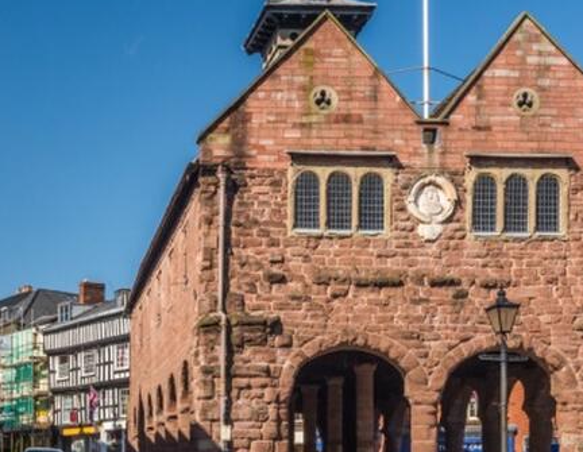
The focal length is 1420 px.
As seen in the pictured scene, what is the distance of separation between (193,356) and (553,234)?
860cm

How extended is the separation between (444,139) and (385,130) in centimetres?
139

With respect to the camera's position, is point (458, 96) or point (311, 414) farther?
point (311, 414)

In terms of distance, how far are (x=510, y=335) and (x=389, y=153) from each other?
4.91 metres

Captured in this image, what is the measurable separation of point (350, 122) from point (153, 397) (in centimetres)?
2002

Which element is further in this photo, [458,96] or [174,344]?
[174,344]

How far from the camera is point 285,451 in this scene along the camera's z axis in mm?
30622

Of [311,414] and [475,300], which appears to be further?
[311,414]

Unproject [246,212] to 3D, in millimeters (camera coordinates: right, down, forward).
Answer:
(-998, -298, 31288)

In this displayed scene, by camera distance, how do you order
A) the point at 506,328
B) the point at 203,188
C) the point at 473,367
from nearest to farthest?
the point at 506,328 < the point at 203,188 < the point at 473,367

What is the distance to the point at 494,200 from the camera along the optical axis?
32149 mm

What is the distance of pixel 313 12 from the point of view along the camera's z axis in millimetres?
47112

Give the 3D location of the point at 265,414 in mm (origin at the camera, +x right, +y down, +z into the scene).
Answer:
(-570, 4099, 30667)

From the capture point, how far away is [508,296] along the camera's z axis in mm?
31879

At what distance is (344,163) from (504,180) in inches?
144

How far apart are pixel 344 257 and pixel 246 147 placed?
10.7 ft

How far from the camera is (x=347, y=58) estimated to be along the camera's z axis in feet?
106

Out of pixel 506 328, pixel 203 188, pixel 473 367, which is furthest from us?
pixel 473 367

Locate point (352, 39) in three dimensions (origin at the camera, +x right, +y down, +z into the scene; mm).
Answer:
(1388, -4210, 32199)

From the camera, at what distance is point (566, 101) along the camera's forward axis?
32666 mm

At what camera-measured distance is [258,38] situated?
157 feet

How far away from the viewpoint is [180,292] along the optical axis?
37.5 metres

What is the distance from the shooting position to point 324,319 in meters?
31.2
